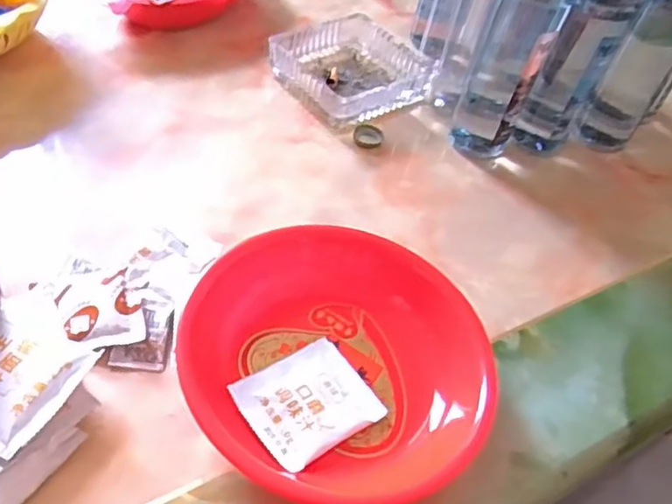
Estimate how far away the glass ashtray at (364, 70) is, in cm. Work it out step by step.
Edges: (284, 89), (421, 52)
Real size: about 14.0 cm
Apparent size = sqrt((421 - 284)^2 + (89 - 52)^2) = 142 px
Focal length: about 640 px
Distance = focal length * real size / apparent size = 640 * 14.0 / 142 = 63.1 cm
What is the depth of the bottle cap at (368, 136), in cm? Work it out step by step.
Edges: (352, 136), (384, 136)
Real size: about 2.9 cm
Apparent size = 384 - 352 = 32 px
Distance = focal length * real size / apparent size = 640 * 2.9 / 32 = 58.0 cm
